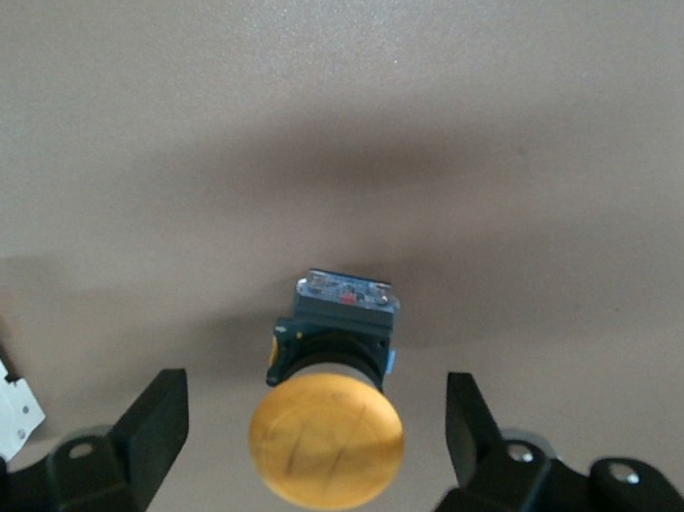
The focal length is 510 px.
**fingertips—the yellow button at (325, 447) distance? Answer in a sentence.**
The yellow button at (325, 447) sits 4.3 cm from the gripper's fingertips.

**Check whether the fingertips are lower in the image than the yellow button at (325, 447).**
No.

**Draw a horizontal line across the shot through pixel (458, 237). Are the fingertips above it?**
No.

